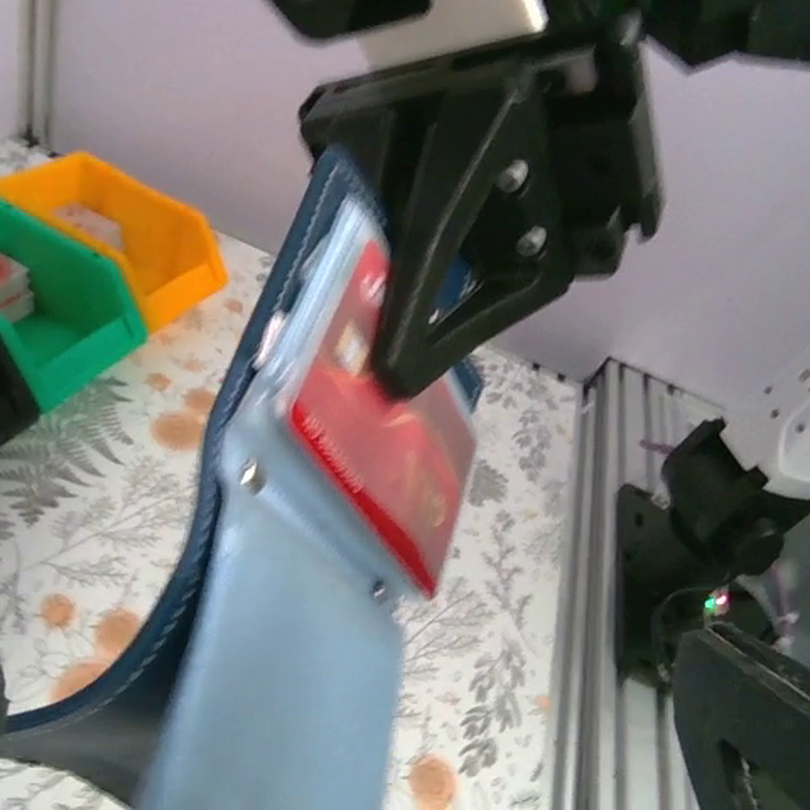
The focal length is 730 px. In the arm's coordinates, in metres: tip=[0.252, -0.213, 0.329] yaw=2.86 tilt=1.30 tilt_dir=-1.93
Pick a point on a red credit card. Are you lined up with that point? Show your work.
Red credit card: pixel (387, 446)
Going straight down, the gripper lands: below the image
Offset right in the image ≈ 0.021 m
Offset up in the image ≈ 0.081 m
Image right, in the arm's axes = (cos(yaw), sin(yaw)) = (cos(2.86), sin(2.86)) = (-0.961, 0.278)
Image up, in the arm's axes = (-sin(yaw), cos(yaw)) = (-0.278, -0.961)
Move = offset right * image right + offset up * image up = 0.021 * (-0.961, 0.278) + 0.081 * (-0.278, -0.961) = (-0.043, -0.072) m
Target = tip + move = (0.252, -0.213) + (-0.043, -0.072) = (0.209, -0.285) m
Length of the move = sqrt((-0.043)^2 + (-0.072)^2) = 0.084 m
Lined up (within 0.02 m)? 0.084 >= 0.02, so no
